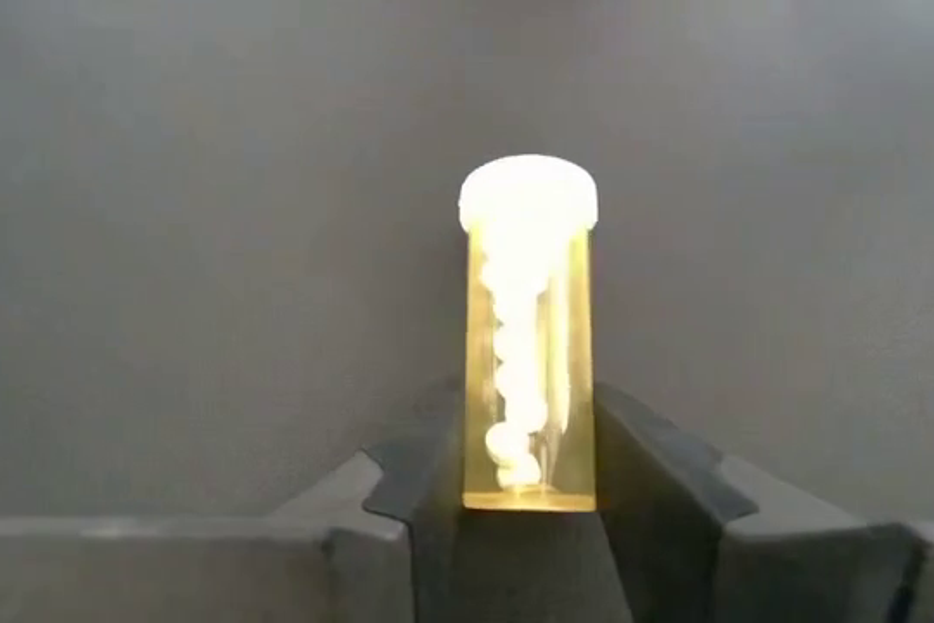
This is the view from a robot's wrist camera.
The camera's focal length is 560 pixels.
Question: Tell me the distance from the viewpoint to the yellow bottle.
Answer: 104 millimetres

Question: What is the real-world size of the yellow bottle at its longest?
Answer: 63 millimetres

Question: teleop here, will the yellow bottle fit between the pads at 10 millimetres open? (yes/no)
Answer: no

